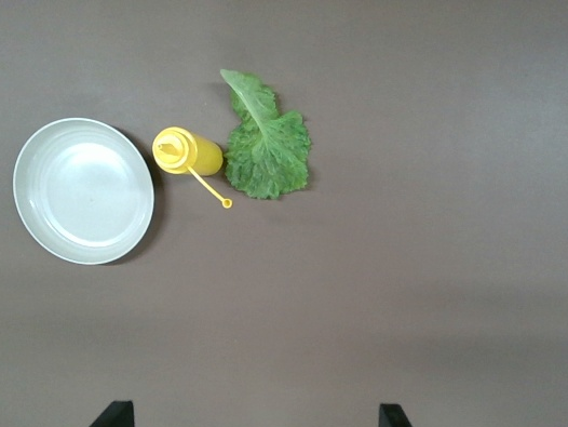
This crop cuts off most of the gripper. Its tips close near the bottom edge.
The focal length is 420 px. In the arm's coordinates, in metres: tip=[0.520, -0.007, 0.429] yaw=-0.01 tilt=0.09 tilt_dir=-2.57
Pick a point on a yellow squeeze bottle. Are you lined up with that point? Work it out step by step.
Yellow squeeze bottle: pixel (183, 151)
Spot straight below the gripper: (299, 252)
Error right in the picture: about -0.112 m
Error up in the picture: about 0.128 m
Picture right, in the arm's axes = (cos(yaw), sin(yaw)) = (cos(-0.01), sin(-0.01)) = (1.000, -0.010)
Picture up, in the arm's axes = (-sin(yaw), cos(yaw)) = (0.010, 1.000)
Move = error right * picture right + error up * picture up = -0.112 * (1.000, -0.010) + 0.128 * (0.010, 1.000) = (-0.111, 0.129) m
Target = tip + move = (0.520, -0.007) + (-0.111, 0.129) = (0.409, 0.122) m
Distance to move = sqrt((-0.111)^2 + 0.129^2) = 0.170 m
Lined up (within 0.02 m)? 0.170 >= 0.02, so no
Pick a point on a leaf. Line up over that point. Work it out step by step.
Leaf: pixel (269, 146)
Spot straight below the gripper: (299, 252)
Error right in the picture: about -0.037 m
Error up in the picture: about 0.144 m
Picture right, in the arm's axes = (cos(yaw), sin(yaw)) = (cos(-0.01), sin(-0.01)) = (1.000, -0.010)
Picture up, in the arm's axes = (-sin(yaw), cos(yaw)) = (0.010, 1.000)
Move = error right * picture right + error up * picture up = -0.037 * (1.000, -0.010) + 0.144 * (0.010, 1.000) = (-0.036, 0.144) m
Target = tip + move = (0.520, -0.007) + (-0.036, 0.144) = (0.484, 0.137) m
Distance to move = sqrt((-0.036)^2 + 0.144^2) = 0.148 m
Lined up already (within 0.02 m)? 0.148 >= 0.02, so no
